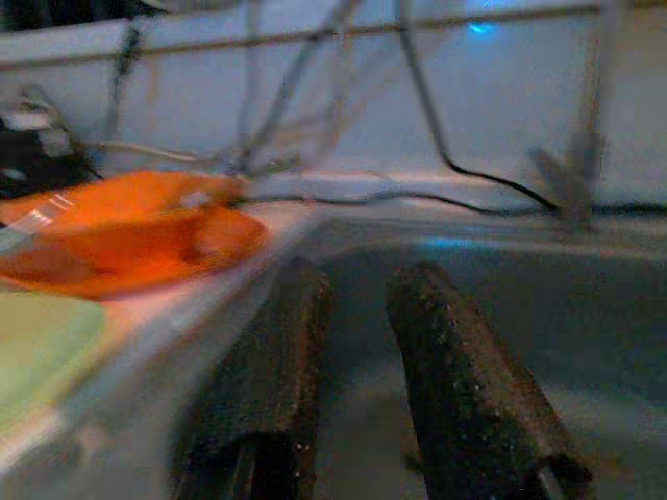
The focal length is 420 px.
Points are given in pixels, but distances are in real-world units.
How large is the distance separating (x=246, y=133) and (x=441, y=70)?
254 millimetres

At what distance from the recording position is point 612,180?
0.440 metres

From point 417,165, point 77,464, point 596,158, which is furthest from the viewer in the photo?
point 417,165

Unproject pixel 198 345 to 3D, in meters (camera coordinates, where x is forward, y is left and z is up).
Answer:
(0.265, 0.087, -0.066)

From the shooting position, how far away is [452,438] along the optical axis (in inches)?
2.50

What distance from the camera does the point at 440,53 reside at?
43.0 cm

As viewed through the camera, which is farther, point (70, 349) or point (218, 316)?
point (218, 316)

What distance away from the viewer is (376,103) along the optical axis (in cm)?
47.6

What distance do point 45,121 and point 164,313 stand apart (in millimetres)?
481

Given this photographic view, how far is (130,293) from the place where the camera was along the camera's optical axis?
0.336 meters

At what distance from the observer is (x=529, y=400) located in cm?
6.0

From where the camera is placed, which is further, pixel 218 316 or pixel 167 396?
pixel 218 316

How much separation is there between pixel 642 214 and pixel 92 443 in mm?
511

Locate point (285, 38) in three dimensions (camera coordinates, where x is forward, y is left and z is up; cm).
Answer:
(47.7, 5.6, 23.8)

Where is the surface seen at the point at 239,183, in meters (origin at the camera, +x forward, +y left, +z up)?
(0.397, 0.091, 0.057)

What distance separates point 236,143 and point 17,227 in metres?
0.275

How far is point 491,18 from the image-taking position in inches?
16.03

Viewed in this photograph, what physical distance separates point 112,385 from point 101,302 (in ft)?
0.386

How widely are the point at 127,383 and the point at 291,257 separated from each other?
19.5 centimetres

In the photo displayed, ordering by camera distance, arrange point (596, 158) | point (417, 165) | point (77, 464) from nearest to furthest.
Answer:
1. point (77, 464)
2. point (596, 158)
3. point (417, 165)

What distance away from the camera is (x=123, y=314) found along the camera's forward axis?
1.004ft

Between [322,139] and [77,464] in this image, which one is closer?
[77,464]

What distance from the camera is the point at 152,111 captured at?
23.11 inches
